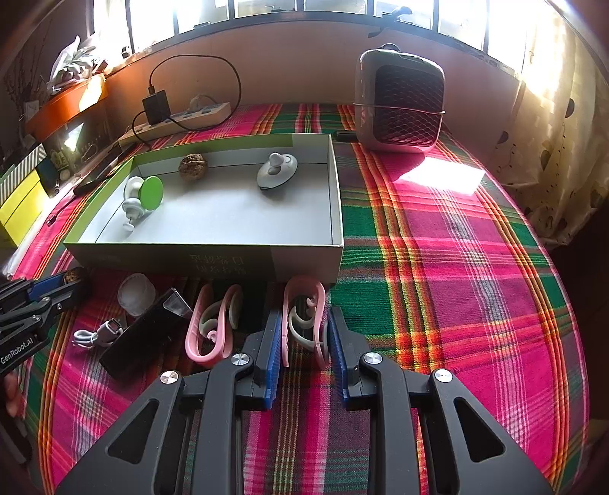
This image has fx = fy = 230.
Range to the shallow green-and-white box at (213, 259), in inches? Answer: That's 5.1 inches.
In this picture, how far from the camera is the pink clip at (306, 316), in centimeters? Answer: Approximately 12.1 centimeters.
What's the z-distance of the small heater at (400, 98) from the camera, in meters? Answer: The camera is 0.200 meters from the small heater at (400, 98).
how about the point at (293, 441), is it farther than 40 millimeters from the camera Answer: Yep.
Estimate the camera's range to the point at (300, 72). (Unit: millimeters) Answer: Roughly 371 millimeters from the viewpoint.
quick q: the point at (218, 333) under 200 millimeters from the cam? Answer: Yep.
